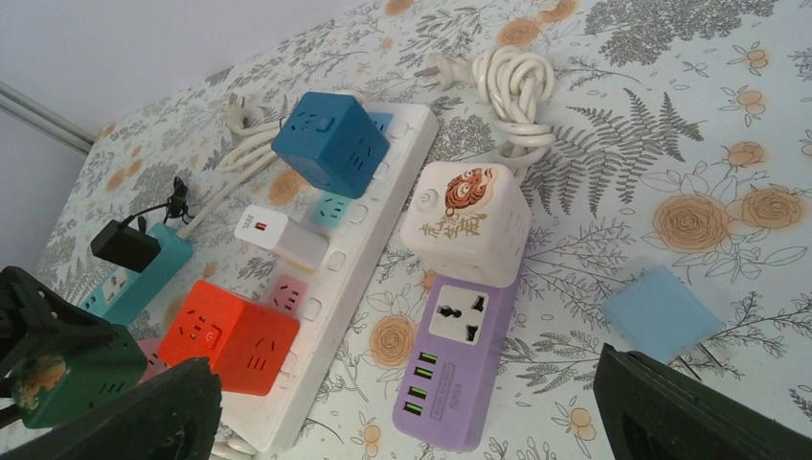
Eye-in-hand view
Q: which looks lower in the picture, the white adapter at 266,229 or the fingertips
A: the fingertips
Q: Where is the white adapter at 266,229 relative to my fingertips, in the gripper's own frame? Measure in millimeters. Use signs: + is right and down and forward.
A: (-111, 55, 200)
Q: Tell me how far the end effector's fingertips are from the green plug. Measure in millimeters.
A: 300
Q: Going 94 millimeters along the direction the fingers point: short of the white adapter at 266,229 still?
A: yep
